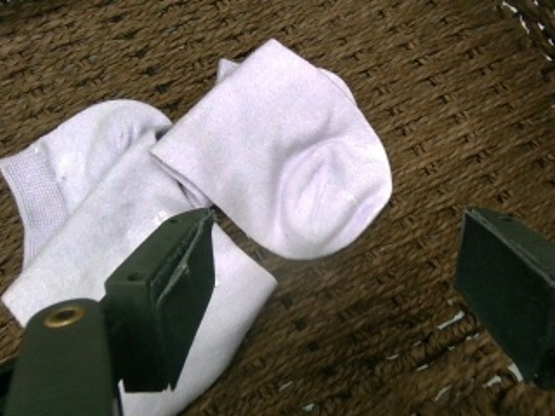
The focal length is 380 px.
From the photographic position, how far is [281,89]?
17.7 cm

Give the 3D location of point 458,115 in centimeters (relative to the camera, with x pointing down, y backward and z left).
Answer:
(-4.9, -19.2, -9.6)

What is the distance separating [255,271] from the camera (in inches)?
6.47

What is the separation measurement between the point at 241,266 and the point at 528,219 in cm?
14.4

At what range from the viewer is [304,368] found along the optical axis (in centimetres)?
16.6

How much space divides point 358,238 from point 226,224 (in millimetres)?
63

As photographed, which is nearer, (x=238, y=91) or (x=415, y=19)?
(x=238, y=91)

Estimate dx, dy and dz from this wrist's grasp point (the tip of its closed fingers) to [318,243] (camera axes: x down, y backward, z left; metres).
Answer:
(0.009, -0.058, -0.002)

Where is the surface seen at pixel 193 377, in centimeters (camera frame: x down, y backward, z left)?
(6.5, -14.7, 3.2)

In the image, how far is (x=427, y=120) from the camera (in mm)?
192

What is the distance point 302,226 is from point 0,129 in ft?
0.48

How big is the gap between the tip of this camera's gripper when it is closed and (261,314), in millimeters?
74

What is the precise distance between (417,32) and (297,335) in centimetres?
17.1

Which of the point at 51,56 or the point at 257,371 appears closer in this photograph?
the point at 257,371

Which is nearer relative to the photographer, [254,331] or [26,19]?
[254,331]

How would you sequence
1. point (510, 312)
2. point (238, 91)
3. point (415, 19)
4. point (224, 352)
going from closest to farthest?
point (510, 312) → point (224, 352) → point (238, 91) → point (415, 19)

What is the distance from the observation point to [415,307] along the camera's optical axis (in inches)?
6.78

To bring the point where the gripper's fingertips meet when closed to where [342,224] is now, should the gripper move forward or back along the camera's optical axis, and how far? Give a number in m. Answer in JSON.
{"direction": "forward", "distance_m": 0.058}

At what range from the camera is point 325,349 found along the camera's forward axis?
16.8 centimetres

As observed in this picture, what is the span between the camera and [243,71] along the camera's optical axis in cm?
17.7

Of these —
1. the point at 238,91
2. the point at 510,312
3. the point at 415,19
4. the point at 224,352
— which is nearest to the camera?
the point at 510,312

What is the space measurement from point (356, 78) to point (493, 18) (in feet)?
0.29

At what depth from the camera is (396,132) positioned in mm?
191

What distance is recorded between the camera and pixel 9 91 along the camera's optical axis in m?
0.19

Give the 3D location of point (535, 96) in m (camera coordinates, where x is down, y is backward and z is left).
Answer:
(-0.061, -0.196, -0.141)

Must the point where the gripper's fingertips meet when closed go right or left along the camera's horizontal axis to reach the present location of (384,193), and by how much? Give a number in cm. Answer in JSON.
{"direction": "right", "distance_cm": 3.4}

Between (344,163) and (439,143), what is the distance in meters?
0.06
